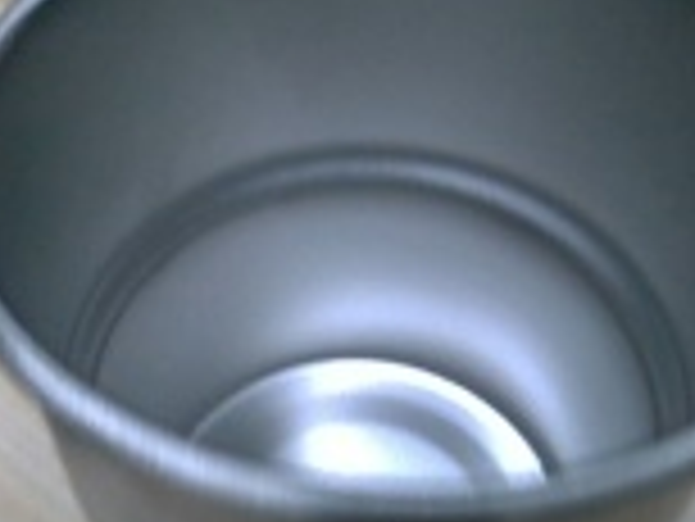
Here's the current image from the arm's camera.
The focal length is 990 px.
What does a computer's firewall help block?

Unwanted network traffic

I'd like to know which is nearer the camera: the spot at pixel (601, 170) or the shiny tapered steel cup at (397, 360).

spot at pixel (601, 170)

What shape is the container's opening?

Round

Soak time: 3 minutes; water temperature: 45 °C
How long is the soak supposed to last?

3 minutes

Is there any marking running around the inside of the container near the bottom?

Yes, a darker ring-like ridge runs around the inside near the bottom.

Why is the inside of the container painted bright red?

It isn't red; it's grey.

